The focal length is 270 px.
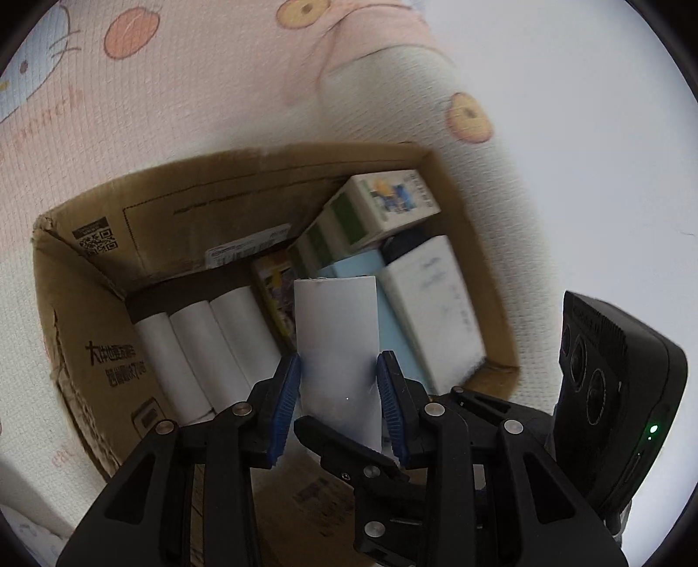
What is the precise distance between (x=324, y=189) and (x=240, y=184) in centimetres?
7.6

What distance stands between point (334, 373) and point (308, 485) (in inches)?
5.57

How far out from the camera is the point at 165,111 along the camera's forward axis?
8.91 inches

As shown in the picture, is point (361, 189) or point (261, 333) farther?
point (261, 333)

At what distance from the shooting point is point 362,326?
0.392 feet

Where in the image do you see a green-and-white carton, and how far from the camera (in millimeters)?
(379,209), 184 millimeters

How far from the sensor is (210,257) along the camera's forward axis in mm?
192

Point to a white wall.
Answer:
[589, 131]

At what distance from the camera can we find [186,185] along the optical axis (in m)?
0.11

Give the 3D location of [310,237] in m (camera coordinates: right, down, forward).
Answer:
(-0.031, -0.049, 0.243)

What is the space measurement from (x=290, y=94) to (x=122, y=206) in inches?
13.01

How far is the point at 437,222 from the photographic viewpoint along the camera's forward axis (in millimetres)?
234

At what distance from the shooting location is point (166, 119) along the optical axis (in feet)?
0.77

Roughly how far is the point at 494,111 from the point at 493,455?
306 millimetres

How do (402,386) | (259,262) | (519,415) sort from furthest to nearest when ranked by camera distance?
(259,262), (519,415), (402,386)

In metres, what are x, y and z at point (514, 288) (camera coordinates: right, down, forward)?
(0.165, -0.002, 0.221)

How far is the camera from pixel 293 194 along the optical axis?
0.587ft

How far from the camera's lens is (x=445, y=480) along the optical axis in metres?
0.05

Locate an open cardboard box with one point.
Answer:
(83, 331)

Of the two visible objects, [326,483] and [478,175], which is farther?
[478,175]

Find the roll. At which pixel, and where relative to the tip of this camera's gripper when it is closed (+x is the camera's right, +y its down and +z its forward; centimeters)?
(337, 344), offset (-0.3, -1.1, -1.3)
